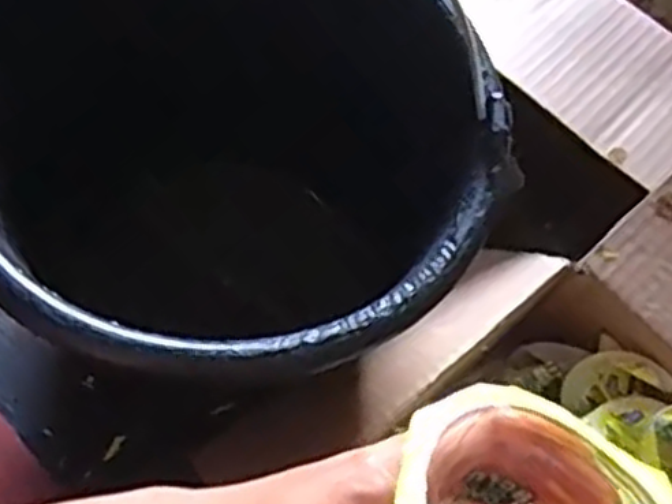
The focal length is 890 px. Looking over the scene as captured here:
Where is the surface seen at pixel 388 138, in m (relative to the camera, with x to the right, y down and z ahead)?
(0.036, -0.080, 0.625)

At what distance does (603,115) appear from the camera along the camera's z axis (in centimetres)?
55.0

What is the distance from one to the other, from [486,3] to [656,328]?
22.3 centimetres

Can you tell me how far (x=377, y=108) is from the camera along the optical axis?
0.611 m

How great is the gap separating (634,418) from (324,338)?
0.693 ft

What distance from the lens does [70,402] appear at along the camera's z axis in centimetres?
58.0

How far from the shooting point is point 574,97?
552mm

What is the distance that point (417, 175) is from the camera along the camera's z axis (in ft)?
2.119

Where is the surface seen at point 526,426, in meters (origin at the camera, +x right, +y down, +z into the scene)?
(0.052, 0.048, 0.254)

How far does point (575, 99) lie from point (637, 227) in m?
0.089

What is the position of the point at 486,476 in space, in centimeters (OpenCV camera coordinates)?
(4.2, 6.3, 26.1)

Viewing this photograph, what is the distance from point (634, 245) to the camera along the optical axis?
516mm

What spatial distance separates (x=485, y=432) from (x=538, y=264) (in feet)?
0.937

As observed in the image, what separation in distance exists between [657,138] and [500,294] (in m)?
0.137

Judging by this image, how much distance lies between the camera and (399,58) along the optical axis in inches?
23.27

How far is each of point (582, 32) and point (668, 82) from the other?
6.2cm

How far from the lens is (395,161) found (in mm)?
637

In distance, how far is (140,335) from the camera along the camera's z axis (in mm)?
385
